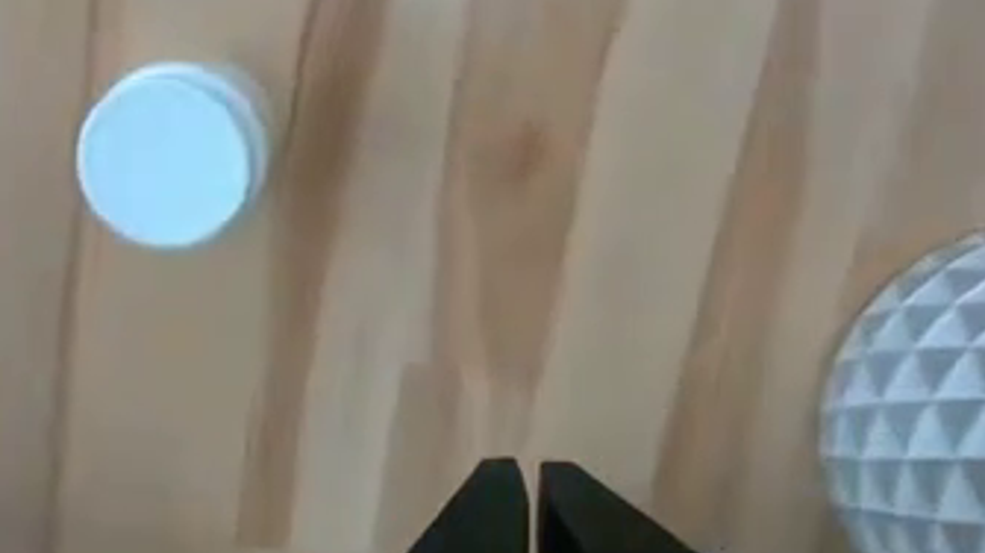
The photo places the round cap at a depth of 198 mm.
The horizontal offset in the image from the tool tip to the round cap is 67 mm to the left.
